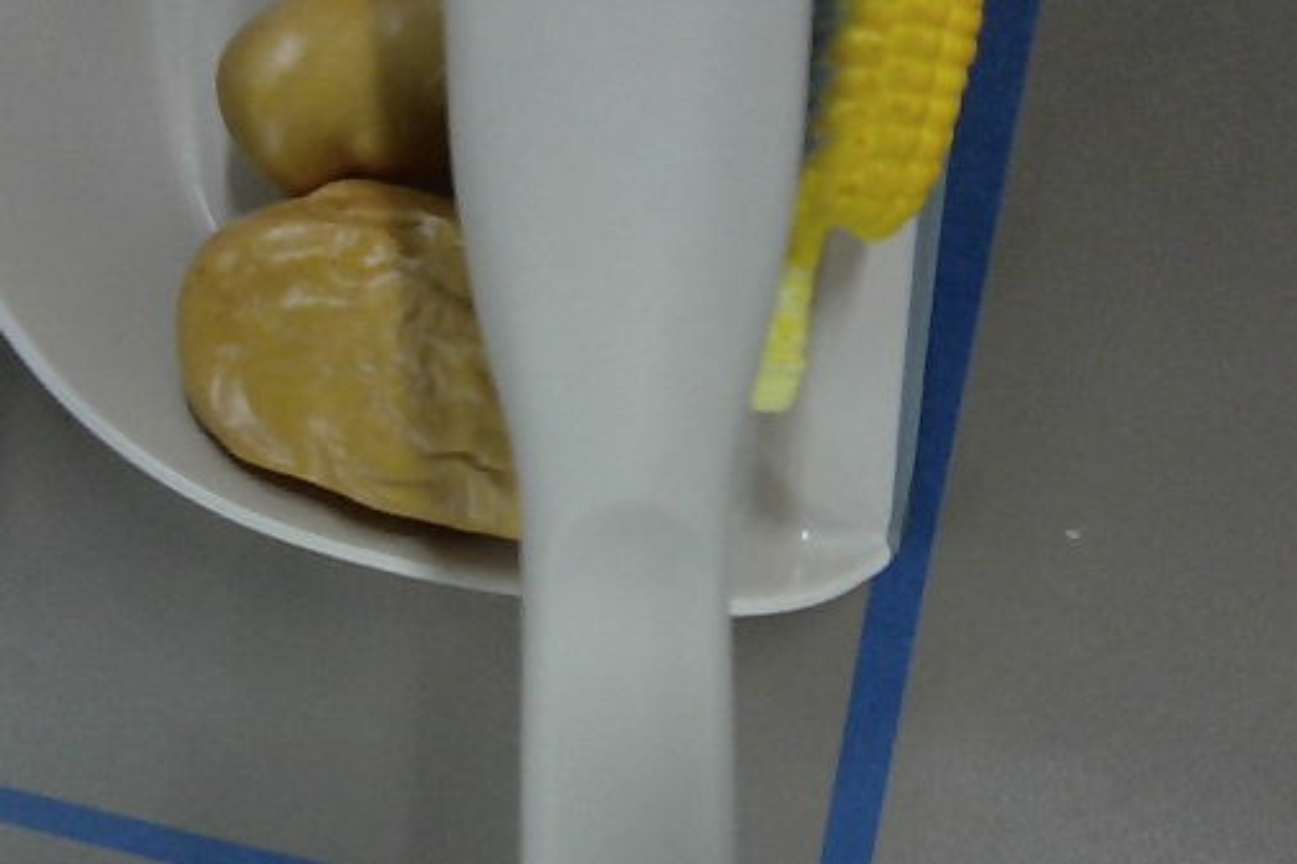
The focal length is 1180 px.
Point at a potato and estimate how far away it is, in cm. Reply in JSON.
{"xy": [326, 326], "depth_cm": 18.7}
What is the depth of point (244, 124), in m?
0.20
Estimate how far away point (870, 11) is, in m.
0.17
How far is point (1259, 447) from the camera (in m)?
0.21
